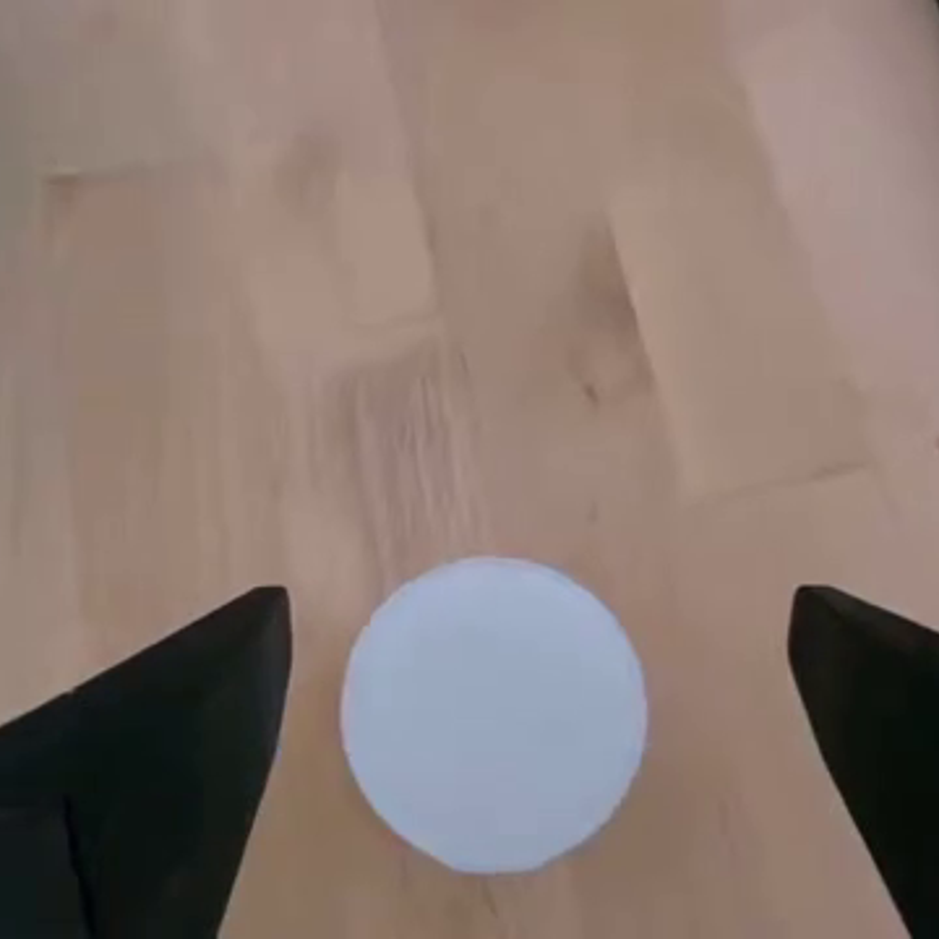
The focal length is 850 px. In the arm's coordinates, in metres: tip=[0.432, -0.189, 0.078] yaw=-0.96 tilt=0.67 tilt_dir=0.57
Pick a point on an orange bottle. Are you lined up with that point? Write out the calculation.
Orange bottle: pixel (494, 710)
Going straight down, the gripper lands at: (526, 632)
Error right in the image ≈ -0.005 m
Error up in the image ≈ -0.010 m
Image right, in the arm's axes = (cos(yaw), sin(yaw)) = (cos(-0.96), sin(-0.96)) = (0.574, -0.819)
Image up, in the arm's axes = (-sin(yaw), cos(yaw)) = (0.819, 0.574)
Move = error right * image right + error up * image up = -0.005 * (0.574, -0.819) + (-0.010) * (0.819, 0.574) = (-0.011, -0.002) m
Target = tip + move = (0.432, -0.189) + (-0.011, -0.002) = (0.421, -0.191) m
Length of the move = sqrt((-0.011)^2 + (-0.002)^2) = 0.011 m
Lined up (within 0.02 m)? 0.011 < 0.02, so yes
